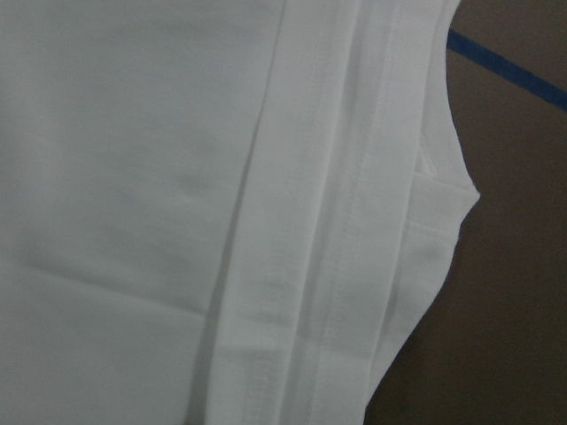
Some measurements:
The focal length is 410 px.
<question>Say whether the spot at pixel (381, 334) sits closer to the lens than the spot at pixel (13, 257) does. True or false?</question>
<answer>false</answer>
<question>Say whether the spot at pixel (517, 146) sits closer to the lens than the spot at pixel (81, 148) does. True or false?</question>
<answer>false</answer>
